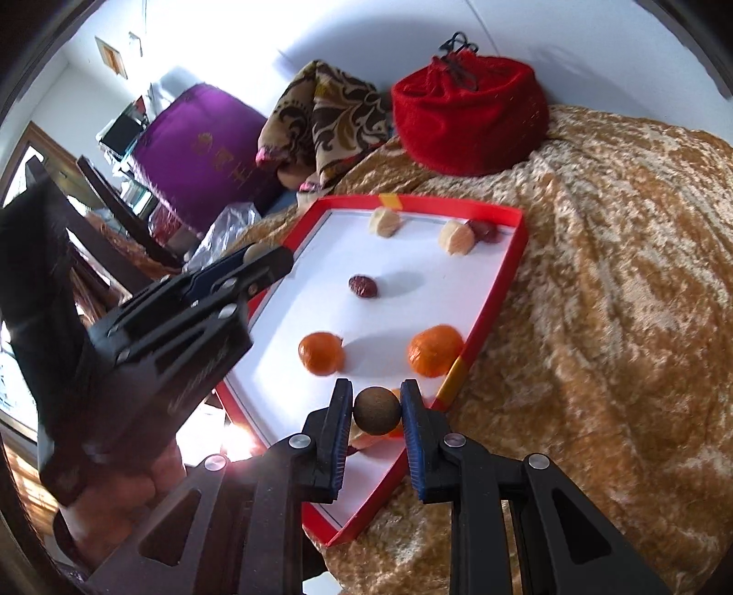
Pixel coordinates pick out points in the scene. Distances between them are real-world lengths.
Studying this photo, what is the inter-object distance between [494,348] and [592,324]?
67 mm

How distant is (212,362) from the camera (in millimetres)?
90

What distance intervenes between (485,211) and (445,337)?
108mm

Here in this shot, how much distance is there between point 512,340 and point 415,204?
0.492 ft

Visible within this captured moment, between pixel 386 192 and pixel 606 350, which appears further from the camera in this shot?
pixel 386 192

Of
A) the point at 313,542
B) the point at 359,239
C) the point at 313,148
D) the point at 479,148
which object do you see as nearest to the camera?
the point at 313,542

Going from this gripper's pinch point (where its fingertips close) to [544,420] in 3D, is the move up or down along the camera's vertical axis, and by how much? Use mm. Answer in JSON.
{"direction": "down", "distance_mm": 24}

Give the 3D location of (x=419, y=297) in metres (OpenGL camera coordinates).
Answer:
(0.035, 0.012, -0.212)

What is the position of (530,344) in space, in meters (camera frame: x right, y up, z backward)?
(0.097, -0.019, -0.154)

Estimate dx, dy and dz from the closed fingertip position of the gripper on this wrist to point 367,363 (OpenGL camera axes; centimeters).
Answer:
(-0.5, -0.1, -8.1)

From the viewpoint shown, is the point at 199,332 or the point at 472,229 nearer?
the point at 199,332

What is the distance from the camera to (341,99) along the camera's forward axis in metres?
0.33

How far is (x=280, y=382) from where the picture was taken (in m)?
0.25

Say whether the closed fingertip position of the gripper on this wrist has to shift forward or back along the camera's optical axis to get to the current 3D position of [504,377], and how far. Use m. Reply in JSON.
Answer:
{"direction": "forward", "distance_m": 0.026}

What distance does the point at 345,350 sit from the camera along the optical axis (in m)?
0.23

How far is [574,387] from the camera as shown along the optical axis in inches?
4.78

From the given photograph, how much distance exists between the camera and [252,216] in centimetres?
42.8

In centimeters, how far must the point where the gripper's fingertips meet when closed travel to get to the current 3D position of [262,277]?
8.4

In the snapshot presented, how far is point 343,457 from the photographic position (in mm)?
78

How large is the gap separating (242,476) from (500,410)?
5.50 inches

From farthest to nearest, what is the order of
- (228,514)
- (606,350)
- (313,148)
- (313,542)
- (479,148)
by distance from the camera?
(313,148), (479,148), (313,542), (606,350), (228,514)

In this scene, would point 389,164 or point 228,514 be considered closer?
point 228,514

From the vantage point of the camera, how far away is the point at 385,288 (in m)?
0.24

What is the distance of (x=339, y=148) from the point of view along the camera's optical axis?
341 mm

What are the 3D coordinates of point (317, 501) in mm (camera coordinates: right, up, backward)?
(-16, -52, -65)

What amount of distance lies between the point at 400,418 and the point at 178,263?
2.614ft

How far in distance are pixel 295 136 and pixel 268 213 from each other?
0.684 ft
